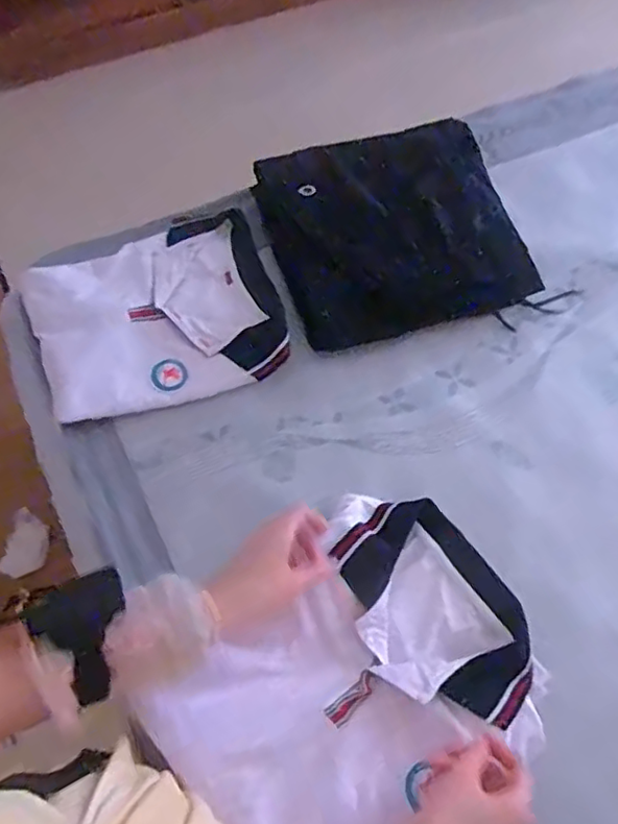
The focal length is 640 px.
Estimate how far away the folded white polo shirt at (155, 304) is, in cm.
79.8
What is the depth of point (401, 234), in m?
0.84
